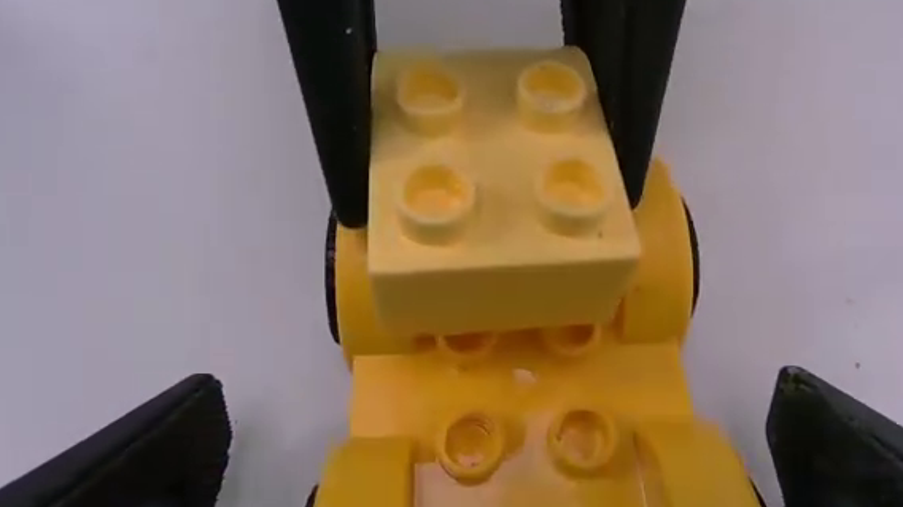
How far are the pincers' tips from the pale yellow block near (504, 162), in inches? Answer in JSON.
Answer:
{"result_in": 1.5}
